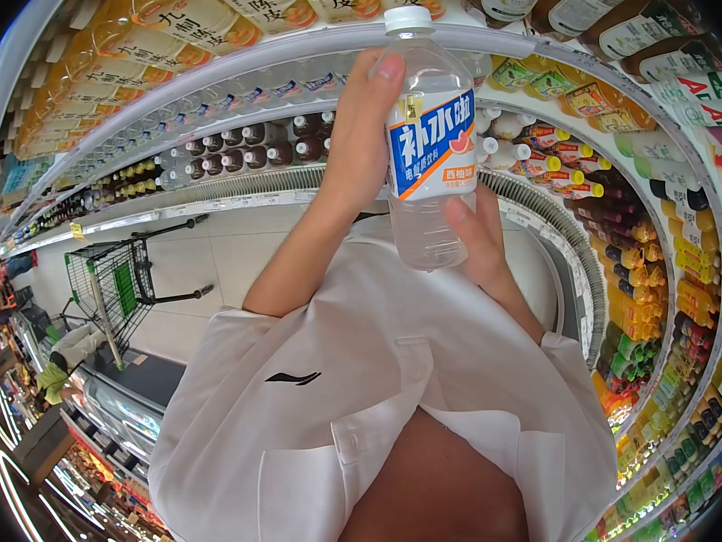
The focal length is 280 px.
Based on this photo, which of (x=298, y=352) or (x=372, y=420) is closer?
(x=372, y=420)

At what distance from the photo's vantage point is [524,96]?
0.417 meters

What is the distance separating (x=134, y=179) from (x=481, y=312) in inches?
50.78

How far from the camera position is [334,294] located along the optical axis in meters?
0.289

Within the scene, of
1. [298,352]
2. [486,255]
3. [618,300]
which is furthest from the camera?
[618,300]

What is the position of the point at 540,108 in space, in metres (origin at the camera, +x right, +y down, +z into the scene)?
(0.383, -0.345, 0.425)

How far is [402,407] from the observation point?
0.158 meters

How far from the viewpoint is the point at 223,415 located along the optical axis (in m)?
0.167

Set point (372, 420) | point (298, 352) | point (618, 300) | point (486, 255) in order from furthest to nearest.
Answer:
point (618, 300) > point (298, 352) > point (486, 255) > point (372, 420)

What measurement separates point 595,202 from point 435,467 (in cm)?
87.3

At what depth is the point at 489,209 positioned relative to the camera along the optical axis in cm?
20.8

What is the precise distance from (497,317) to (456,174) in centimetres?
15.6

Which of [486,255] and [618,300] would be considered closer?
[486,255]

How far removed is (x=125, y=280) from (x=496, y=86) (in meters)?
1.617

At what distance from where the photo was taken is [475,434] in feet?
0.488

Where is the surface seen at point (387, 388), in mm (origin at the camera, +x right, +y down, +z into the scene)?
(20, 88, 194)

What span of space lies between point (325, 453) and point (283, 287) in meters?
0.178

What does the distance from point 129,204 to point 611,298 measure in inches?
91.16

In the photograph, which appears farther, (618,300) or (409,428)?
(618,300)

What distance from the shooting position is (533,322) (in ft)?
1.006

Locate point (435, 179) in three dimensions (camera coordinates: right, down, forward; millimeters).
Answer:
(48, -59, 167)

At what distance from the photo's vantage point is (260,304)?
30.2 cm

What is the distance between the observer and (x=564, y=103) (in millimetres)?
382
